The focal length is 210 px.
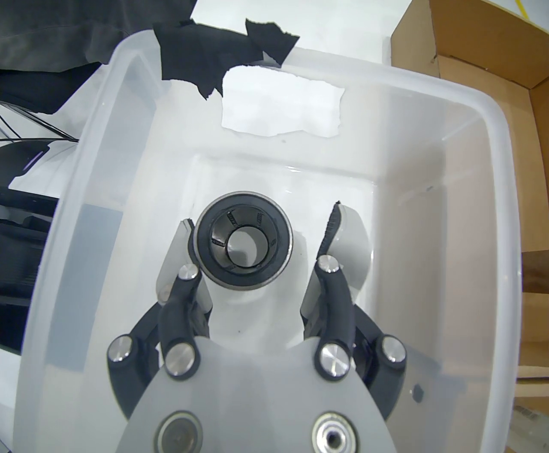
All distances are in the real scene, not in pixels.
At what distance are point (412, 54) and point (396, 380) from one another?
0.816 feet

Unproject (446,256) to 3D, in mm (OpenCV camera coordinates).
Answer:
(102, 21, 113)

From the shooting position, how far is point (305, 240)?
0.18m

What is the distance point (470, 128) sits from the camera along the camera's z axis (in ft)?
0.34

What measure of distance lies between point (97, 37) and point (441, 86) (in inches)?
17.09

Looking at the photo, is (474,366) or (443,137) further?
(443,137)

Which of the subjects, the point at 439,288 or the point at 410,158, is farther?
the point at 410,158

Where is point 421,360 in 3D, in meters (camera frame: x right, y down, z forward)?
(0.091, 0.084, 0.115)

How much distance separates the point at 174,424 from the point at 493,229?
0.14 metres

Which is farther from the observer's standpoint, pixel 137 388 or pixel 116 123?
pixel 116 123

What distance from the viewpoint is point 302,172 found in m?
0.19

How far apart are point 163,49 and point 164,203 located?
0.11m

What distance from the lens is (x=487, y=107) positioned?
0.314ft

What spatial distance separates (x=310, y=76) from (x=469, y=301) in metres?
0.14

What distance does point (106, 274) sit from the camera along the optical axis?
0.529 ft

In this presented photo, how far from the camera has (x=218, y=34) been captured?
91 millimetres

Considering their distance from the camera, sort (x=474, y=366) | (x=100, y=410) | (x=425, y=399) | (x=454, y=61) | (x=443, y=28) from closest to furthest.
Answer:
(x=474, y=366)
(x=425, y=399)
(x=100, y=410)
(x=443, y=28)
(x=454, y=61)

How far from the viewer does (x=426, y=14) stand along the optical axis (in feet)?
0.51

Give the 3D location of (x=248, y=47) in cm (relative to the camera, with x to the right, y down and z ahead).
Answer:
(-1.0, -8.0, 9.3)

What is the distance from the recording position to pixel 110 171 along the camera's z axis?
0.09 m

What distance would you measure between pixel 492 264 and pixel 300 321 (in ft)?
0.42

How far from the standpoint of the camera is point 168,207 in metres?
0.18

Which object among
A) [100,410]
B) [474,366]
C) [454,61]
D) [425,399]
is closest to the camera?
[474,366]
